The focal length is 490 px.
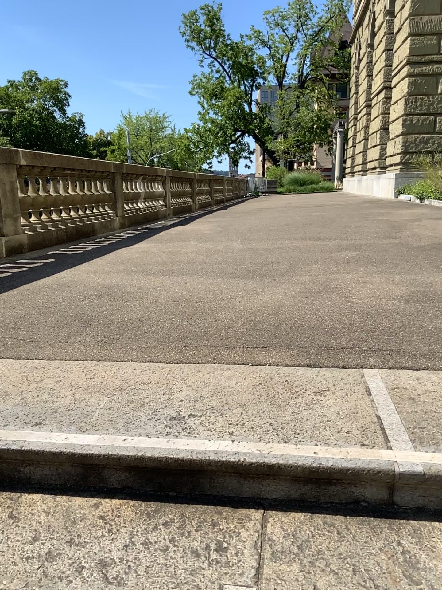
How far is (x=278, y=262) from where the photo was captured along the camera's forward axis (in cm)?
413

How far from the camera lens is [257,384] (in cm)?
168

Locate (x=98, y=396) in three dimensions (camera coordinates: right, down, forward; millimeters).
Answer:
(-399, 355, 1613)

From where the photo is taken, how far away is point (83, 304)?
2.87 m

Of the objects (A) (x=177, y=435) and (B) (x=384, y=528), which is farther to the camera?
(A) (x=177, y=435)

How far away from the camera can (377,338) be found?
2.12 metres

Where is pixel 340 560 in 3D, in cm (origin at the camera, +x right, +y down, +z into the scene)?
(27, 61, 110)

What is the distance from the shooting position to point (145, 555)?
112 centimetres

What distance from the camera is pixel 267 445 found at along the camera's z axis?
1300 millimetres

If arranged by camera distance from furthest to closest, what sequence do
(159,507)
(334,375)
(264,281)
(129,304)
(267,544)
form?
1. (264,281)
2. (129,304)
3. (334,375)
4. (159,507)
5. (267,544)

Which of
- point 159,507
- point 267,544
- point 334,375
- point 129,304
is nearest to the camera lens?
point 267,544

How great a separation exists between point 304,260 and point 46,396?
2.92 metres

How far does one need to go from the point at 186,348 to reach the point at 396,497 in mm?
1009

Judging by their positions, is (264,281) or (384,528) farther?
(264,281)

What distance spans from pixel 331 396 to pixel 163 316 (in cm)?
120

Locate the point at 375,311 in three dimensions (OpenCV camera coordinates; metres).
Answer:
(0.81, 0.12, 2.56)

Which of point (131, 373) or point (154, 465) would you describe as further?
point (131, 373)

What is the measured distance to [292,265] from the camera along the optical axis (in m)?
4.00

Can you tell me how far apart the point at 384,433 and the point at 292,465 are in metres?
0.29

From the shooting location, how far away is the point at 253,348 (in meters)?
2.01

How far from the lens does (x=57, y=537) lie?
1.19m

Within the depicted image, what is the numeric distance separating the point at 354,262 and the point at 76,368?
269 centimetres

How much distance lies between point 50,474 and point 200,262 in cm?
304
